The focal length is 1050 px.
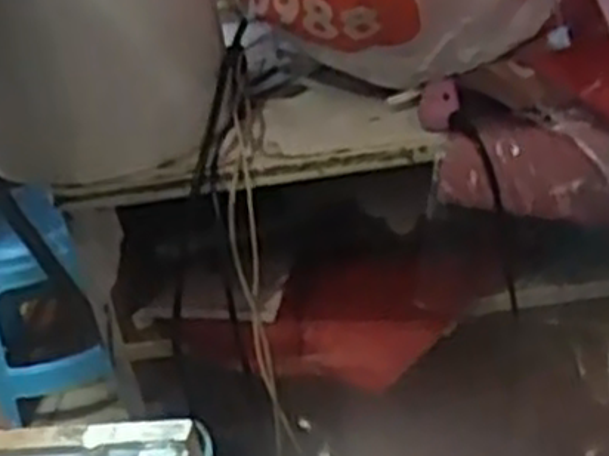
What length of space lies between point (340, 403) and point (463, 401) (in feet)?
0.39

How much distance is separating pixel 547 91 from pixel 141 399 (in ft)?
1.57

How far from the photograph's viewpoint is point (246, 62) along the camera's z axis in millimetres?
1023

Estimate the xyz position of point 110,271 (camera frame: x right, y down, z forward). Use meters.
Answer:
(-0.173, 0.040, 0.942)

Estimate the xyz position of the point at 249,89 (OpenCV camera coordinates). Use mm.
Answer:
(-50, -126, 968)

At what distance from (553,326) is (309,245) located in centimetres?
25.0

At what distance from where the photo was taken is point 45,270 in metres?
1.74

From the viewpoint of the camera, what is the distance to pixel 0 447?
0.53 m

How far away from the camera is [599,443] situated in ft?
3.22

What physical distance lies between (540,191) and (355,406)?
0.26 m

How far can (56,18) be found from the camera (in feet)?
2.87

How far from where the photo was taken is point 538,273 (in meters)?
0.91

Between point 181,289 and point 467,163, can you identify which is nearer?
point 467,163

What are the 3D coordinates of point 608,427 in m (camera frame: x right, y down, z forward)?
(0.290, 0.190, 0.979)

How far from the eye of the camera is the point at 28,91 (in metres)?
0.93

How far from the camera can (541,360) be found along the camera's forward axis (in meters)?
0.95

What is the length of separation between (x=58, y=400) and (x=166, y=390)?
0.86m

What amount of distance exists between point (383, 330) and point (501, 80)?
0.23 meters

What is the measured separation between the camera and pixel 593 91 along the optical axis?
82.9cm

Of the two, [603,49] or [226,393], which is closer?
[603,49]

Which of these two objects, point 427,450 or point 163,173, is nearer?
point 163,173
